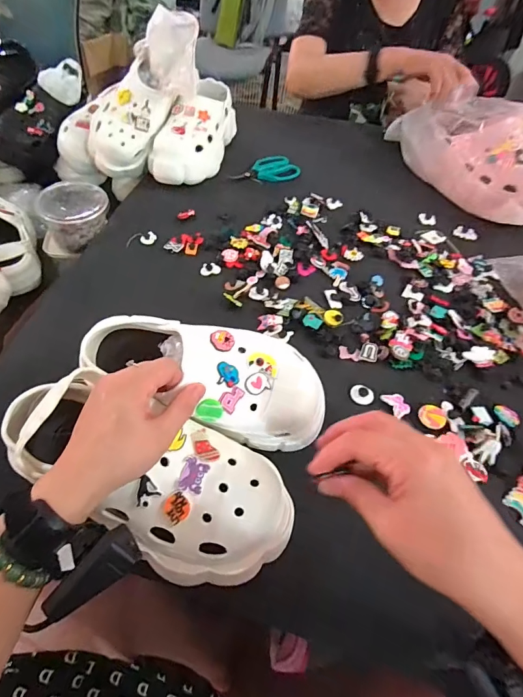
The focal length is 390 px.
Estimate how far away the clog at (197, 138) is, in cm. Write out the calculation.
Opposite edges: (220, 81), (173, 185)
Physical size ≈ 21.9 cm
Size in pixels = √((220 - 173)² + (185 - 81)²) = 114 px
Distance from the camera = focal length × physical size / size in pixels = 390 × 21.9 / 114 = 74.9 cm
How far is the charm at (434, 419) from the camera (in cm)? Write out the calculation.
Opposite edges: (417, 417), (447, 417)
Physical size ≈ 3.3 cm
Size in pixels = 447 - 417 = 30 px
Distance from the camera = focal length × physical size / size in pixels = 390 × 3.3 / 30 = 42.9 cm
